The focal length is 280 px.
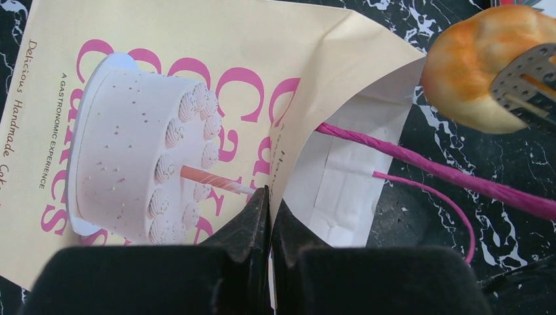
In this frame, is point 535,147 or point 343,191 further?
point 535,147

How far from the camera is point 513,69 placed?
6.10 inches

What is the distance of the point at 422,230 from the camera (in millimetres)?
296

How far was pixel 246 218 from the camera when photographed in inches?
3.92

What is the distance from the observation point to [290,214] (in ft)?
0.34

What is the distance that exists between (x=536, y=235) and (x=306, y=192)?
0.833 feet

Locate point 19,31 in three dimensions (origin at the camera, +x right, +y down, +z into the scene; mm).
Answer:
(-290, -147, 321)

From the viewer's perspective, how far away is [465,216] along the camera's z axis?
0.968ft

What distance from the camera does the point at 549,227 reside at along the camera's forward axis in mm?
291

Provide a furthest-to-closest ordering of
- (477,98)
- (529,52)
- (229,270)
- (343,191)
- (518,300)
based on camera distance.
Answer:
(518,300) > (343,191) > (477,98) > (529,52) > (229,270)

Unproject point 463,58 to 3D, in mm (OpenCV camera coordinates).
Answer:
(117, -62, 171)

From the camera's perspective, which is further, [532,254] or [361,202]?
[532,254]

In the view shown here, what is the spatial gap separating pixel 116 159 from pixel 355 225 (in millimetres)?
201

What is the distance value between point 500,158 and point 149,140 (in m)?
0.34

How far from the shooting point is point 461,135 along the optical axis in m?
0.30

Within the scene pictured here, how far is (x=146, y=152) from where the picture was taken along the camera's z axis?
4.70 inches

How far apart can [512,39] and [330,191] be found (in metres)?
0.16

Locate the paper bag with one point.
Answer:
(164, 79)
